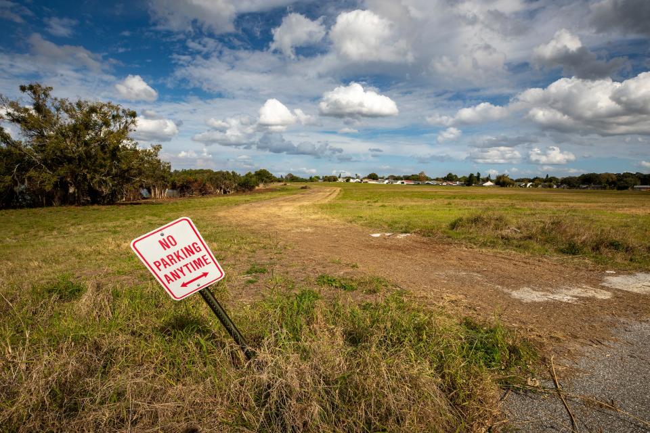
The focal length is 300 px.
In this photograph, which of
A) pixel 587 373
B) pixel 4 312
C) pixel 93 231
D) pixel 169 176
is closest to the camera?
pixel 587 373

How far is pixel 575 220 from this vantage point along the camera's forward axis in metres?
14.8

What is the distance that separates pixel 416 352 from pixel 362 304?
7.09 ft

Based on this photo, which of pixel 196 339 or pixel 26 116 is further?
pixel 26 116

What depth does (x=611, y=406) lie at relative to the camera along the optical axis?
3.15 m

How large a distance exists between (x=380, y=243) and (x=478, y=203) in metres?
31.2

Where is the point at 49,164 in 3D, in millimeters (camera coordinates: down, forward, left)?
(-5193, 30000, 27306)

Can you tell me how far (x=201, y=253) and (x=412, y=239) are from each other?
1132cm

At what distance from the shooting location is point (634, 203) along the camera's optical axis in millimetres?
39281

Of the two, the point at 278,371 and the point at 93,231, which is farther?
the point at 93,231

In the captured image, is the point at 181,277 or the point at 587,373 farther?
the point at 587,373

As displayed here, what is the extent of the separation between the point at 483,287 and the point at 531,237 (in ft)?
22.3

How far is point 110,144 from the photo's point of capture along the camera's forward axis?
98.7 feet

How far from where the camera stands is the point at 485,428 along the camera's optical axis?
9.34 feet

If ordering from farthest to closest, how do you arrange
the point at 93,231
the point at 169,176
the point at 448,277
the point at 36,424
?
the point at 169,176, the point at 93,231, the point at 448,277, the point at 36,424

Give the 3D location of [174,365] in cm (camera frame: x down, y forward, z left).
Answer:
(171, 347, 172)

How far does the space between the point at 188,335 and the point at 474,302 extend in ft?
17.2

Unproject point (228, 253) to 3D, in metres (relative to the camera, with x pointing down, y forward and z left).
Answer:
(1.27, 10.45, 3.32)

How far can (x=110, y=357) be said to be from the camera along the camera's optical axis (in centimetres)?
351

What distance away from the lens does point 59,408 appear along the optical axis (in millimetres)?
2814

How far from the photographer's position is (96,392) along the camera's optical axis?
2902 millimetres

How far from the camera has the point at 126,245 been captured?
36.9ft

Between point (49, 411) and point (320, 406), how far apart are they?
2.46m
